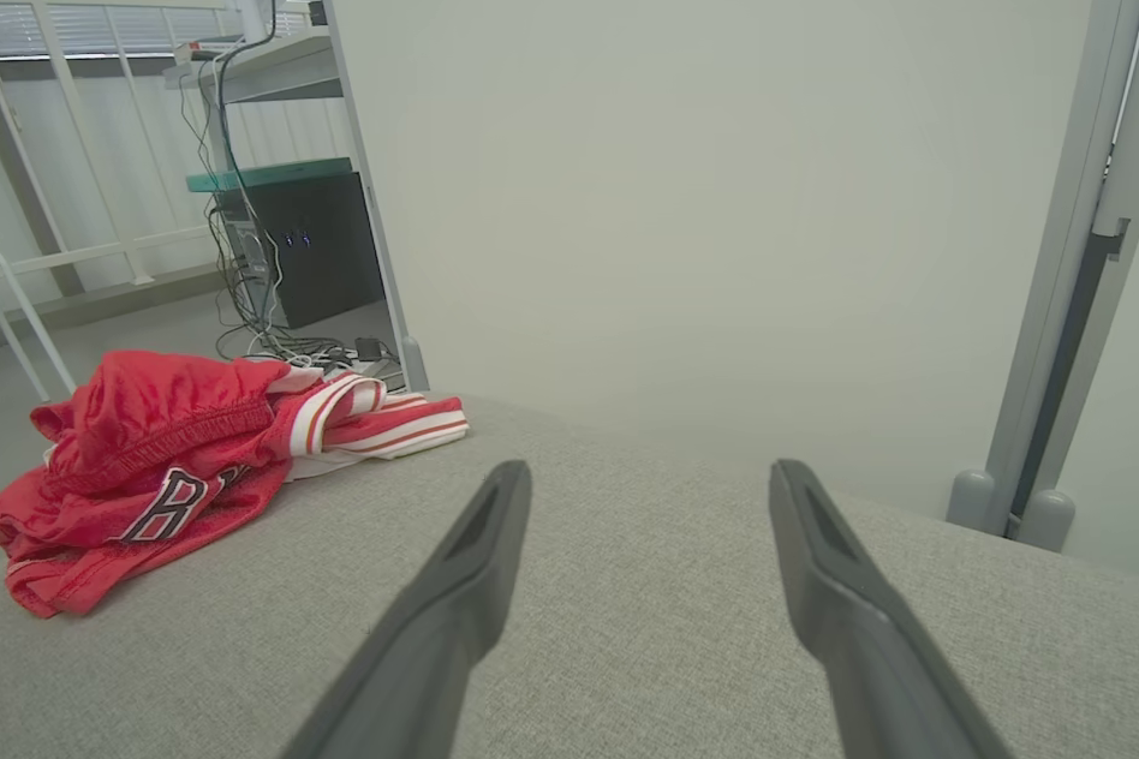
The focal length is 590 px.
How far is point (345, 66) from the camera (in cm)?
93.9
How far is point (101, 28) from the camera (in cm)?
222.3
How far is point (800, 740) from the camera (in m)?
0.22
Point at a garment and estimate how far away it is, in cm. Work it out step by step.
Location: (183, 436)
Endpoints: (168, 355), (246, 521)
Apparent span = sqrt((246 - 168)^2 + (521 - 355)^2) = 183 px
Physical span: about 11.5 cm
Depth = focal length * physical span / apparent span = 590 * 11.5 / 183 = 37.1 cm
